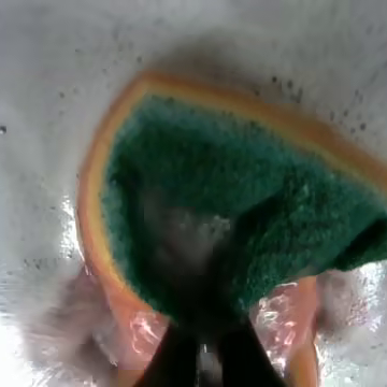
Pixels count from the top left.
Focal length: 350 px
The distance separating the sponge at (246, 215) from the fingertips is 32 mm.
